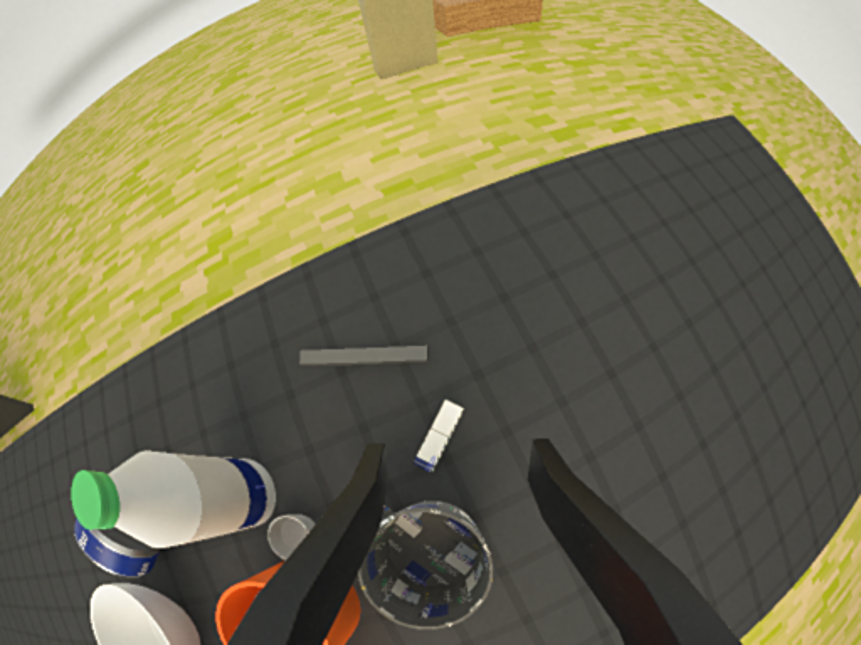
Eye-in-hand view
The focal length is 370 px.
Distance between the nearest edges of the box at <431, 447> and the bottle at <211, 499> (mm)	120
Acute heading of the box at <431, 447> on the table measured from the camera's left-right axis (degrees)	63
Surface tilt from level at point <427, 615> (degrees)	88
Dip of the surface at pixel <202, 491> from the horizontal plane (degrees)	90
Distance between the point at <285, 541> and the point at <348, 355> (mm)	163
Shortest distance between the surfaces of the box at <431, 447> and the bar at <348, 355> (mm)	36
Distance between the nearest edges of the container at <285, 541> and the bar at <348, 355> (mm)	123
